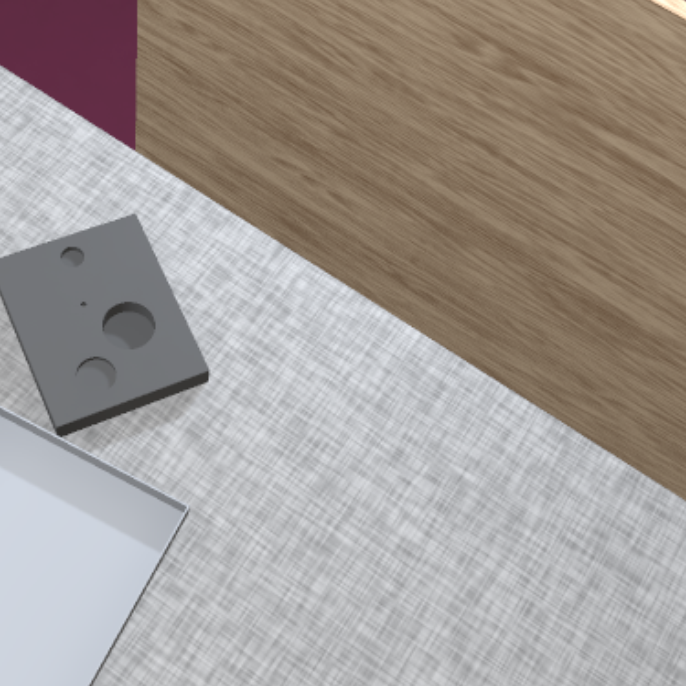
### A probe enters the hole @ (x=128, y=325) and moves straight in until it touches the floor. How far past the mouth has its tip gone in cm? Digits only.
1.8

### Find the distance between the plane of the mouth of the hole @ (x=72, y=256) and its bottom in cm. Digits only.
0.7

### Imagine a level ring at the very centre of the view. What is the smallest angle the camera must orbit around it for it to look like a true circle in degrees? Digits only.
28

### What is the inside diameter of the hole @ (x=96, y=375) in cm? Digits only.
3.2

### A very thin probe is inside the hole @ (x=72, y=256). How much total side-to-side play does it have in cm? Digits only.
2.0

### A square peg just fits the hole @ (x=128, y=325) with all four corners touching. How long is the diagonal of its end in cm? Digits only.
4.3

